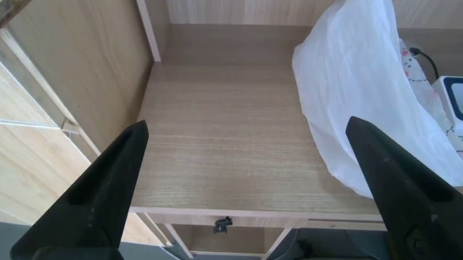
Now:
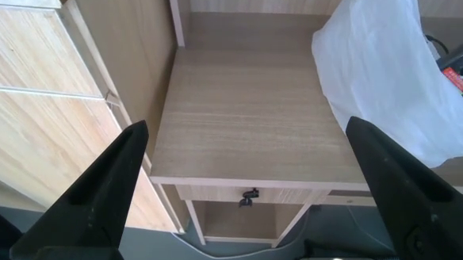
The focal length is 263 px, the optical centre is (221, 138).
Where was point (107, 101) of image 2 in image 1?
[63, 129]
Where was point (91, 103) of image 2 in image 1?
[47, 131]
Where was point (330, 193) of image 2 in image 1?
[309, 220]
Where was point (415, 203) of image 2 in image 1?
on the gripper
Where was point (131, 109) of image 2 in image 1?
[95, 134]
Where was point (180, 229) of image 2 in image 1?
[166, 242]
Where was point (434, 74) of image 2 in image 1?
[410, 100]
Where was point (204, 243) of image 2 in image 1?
[191, 257]
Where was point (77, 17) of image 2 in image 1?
[14, 47]
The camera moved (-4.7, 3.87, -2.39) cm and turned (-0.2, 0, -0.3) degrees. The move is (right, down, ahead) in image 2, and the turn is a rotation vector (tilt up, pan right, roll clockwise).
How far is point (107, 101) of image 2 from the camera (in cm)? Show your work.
Same point in image 1: (63, 129)
Lens distortion: small
Without the rotation = (63, 129) rotated by (0.2, 0, 0.3) degrees = (63, 127)
Shift in x = 63 - 107 = -44 px
Pixels from centre = 63 - 221 = -158 px
Depth = (focal length × move right - pixels from centre × move ahead) / shift = (263 × (-4.7) - (-158) × (-2.39)) / (-44) = (-1236.1 - 377.62) / (-44) = -1613.72 / (-44) = 36.7 cm
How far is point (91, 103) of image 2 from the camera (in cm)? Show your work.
Same point in image 1: (47, 131)
Lens distortion: small
Without the rotation = (47, 131) rotated by (0.2, 0, 0.3) degrees = (47, 129)
Shift in x = 47 - 91 = -44 px
Pixels from centre = 47 - 221 = -174 px
Depth = (focal length × move right - pixels from centre × move ahead) / shift = (263 × (-4.7) - (-174) × (-2.39)) / (-44) = (-1236.1 - 415.86) / (-44) = -1651.96 / (-44) = 37.5 cm
